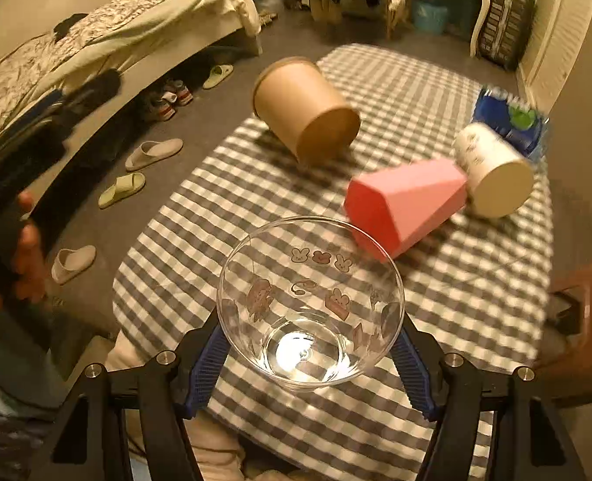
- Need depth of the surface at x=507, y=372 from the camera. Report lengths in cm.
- 14.7 centimetres
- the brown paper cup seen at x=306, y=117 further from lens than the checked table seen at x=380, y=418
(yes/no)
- yes
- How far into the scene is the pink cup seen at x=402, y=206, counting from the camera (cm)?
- 16.5 centimetres
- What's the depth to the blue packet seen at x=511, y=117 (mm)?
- 218 millimetres
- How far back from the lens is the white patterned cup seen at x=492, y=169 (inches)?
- 6.7 inches
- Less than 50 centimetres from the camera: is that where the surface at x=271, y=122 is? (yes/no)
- yes
